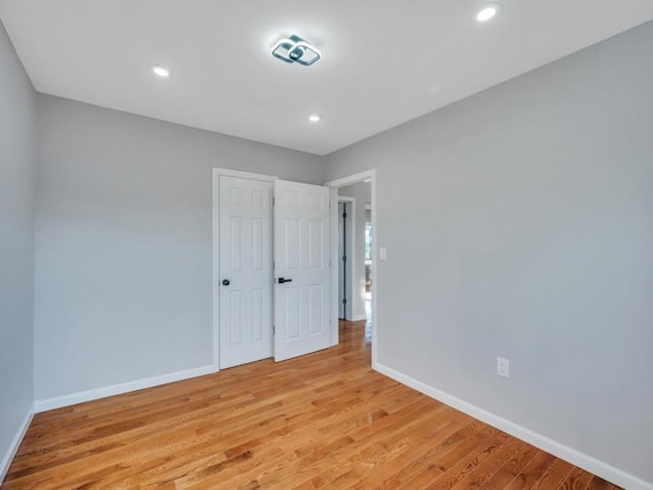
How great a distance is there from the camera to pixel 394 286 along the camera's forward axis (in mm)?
3029

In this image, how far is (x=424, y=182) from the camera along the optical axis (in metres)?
2.77

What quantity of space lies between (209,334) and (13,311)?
154cm

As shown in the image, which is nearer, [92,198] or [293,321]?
[92,198]

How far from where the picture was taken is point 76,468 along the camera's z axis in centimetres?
175

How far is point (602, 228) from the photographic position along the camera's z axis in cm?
177

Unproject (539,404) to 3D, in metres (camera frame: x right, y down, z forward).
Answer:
(1.40, 1.05, 2.03)

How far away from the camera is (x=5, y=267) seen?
1.70 meters

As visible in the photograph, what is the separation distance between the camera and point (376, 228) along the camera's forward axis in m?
3.21

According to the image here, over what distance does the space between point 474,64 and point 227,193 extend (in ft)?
8.00

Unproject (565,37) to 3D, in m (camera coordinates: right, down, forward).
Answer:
(1.35, -1.18, 1.74)

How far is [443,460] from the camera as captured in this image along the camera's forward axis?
189 centimetres

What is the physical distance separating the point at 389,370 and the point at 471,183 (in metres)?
1.95

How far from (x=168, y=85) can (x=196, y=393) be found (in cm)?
255

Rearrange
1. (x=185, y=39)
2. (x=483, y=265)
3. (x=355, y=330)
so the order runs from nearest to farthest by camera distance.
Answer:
(x=185, y=39) < (x=483, y=265) < (x=355, y=330)

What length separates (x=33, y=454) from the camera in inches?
72.6

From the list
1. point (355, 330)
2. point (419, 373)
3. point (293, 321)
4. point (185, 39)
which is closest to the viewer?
point (185, 39)

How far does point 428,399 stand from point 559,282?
4.67 ft

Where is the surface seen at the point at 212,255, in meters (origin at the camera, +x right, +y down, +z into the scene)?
(-1.19, 0.11, 3.09)

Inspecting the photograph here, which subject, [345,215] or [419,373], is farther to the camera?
[345,215]

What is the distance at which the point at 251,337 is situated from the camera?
3.37 metres

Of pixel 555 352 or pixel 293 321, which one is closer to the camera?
pixel 555 352

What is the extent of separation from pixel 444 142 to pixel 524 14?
1080mm
